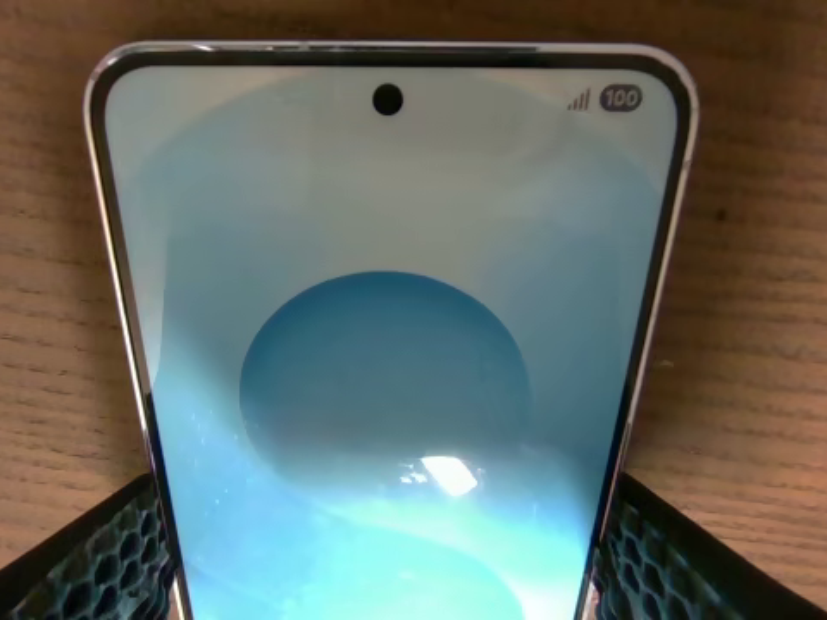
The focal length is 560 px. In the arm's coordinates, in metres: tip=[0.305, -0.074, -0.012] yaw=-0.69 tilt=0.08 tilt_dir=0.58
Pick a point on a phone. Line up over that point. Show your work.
Phone: at (391, 205)
Spot straight below the gripper: (369, 508)
Error right in the image ≈ 0.002 m
Error up in the image ≈ 0.054 m
Image right, in the arm's axes = (cos(yaw), sin(yaw)) = (cos(-0.69), sin(-0.69)) = (0.771, -0.637)
Image up, in the arm's axes = (-sin(yaw), cos(yaw)) = (0.637, 0.771)
Move = error right × image right + error up × image up = 0.002 × (0.771, -0.637) + 0.054 × (0.637, 0.771) = (0.036, 0.040) m
Target = tip + move = (0.305, -0.074) + (0.036, 0.040) = (0.341, -0.034) m
Distance to move = √(0.036² + 0.040²) = 0.054 m
Already lined up (within 0.02 m)? 0.054 ≥ 0.02, so no
